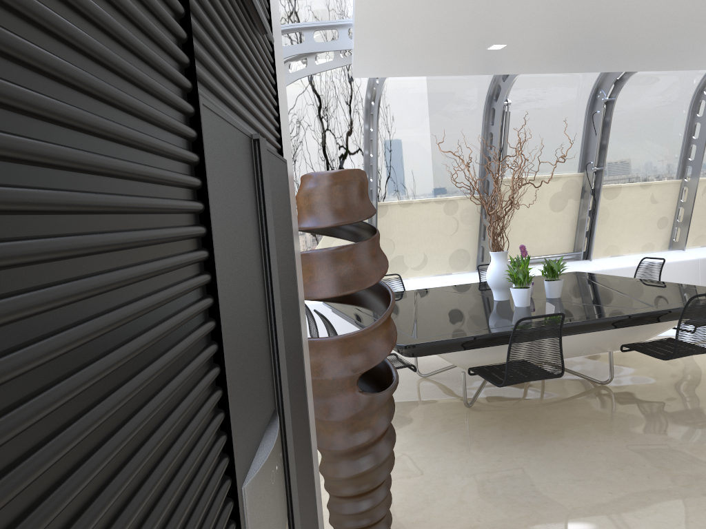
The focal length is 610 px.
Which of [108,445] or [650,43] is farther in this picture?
[650,43]

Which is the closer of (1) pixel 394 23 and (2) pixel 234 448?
(2) pixel 234 448

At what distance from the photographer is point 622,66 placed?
246 inches

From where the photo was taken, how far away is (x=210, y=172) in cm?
84

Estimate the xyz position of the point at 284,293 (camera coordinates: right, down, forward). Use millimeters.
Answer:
(-171, 71, 1522)

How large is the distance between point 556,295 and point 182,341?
5016 mm

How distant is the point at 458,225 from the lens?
7.90m

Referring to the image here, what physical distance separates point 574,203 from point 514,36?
13.2ft

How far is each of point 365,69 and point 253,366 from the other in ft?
16.0

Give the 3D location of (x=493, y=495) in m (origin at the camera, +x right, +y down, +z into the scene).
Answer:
(0.79, 1.29, 3.41)

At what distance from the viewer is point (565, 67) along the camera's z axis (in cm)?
606

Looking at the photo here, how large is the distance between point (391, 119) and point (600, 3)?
3367mm

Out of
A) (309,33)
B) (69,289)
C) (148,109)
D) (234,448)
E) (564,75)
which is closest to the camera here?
(69,289)

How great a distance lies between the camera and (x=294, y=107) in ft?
22.5

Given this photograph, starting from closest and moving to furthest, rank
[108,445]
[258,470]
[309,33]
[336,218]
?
[108,445]
[258,470]
[336,218]
[309,33]

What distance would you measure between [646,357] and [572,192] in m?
2.92

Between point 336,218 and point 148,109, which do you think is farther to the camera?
point 336,218

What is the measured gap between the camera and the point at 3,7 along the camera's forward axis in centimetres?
36

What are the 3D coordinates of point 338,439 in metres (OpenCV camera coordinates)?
(-0.06, 0.79, 2.77)

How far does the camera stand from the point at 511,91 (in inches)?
293

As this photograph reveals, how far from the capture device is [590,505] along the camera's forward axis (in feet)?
10.6

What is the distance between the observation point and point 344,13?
16.3 ft

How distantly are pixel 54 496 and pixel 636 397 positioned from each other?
17.0 ft
